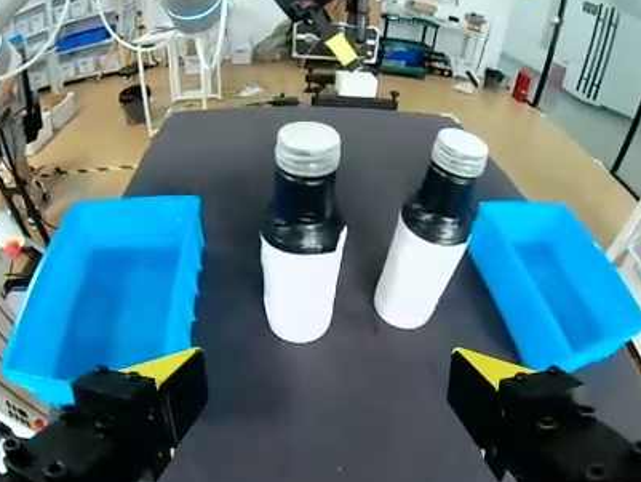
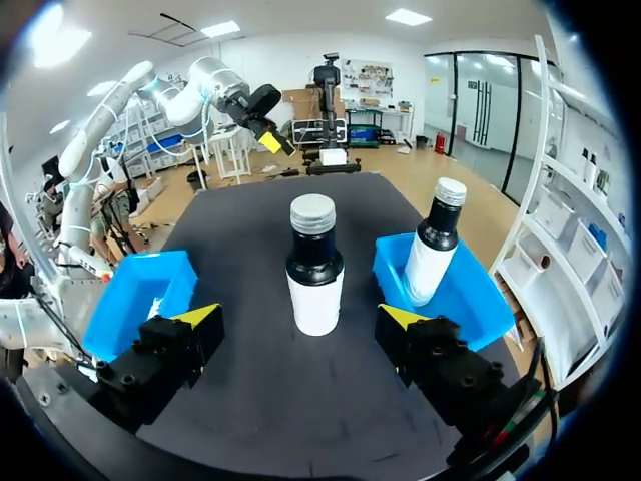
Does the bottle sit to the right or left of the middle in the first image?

right

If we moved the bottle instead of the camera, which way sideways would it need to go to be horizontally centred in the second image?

left

